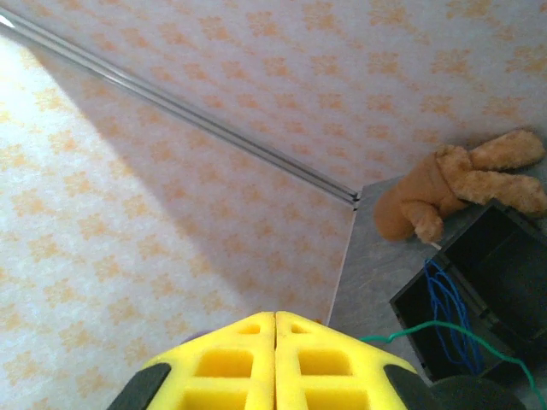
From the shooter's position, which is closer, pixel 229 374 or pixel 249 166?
pixel 229 374

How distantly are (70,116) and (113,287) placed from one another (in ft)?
1.245

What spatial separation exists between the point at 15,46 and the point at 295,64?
1.947 ft

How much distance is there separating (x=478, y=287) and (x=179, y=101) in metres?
0.713

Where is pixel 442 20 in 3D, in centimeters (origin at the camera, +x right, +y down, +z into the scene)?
(21.0, -23.2, 42.1)

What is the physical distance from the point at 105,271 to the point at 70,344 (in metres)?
0.152

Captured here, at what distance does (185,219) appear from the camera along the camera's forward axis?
79.1 centimetres

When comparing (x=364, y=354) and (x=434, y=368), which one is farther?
(x=434, y=368)

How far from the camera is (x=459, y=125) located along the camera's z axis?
23.24 inches

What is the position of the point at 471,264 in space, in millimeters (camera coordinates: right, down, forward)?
(319, 102, 544)

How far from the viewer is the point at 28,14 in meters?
0.672

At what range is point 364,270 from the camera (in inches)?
31.26

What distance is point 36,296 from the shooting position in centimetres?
64.4

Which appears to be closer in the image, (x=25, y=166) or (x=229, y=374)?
(x=229, y=374)

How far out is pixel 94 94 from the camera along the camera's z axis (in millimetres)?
743

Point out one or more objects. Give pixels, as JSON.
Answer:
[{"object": "blue cable", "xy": [440, 299]}]

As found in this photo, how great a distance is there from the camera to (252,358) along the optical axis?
0.069m

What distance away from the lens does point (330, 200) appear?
98.2cm
